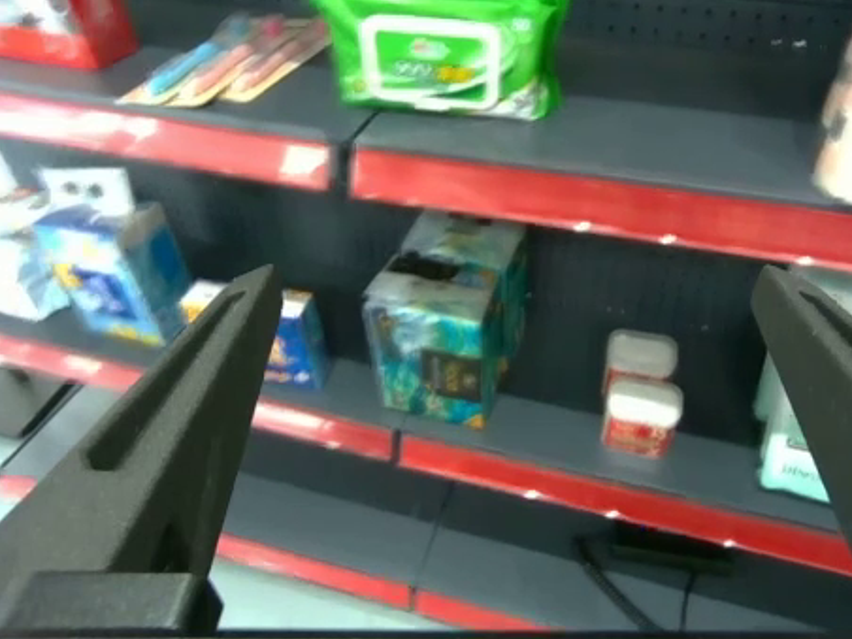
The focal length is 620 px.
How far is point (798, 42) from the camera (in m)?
0.63
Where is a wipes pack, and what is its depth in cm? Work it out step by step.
Location: (436, 42)
Edges: (332, 39), (552, 50)
Size in the image = √((552 - 332)² + (50 - 39)²) = 220 px
Physical size ≈ 18.5 cm
Distance = focal length · physical size / size in the image = 620 · 18.5 / 220 = 52.1 cm
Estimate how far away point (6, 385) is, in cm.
131.9
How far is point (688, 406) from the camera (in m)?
0.81
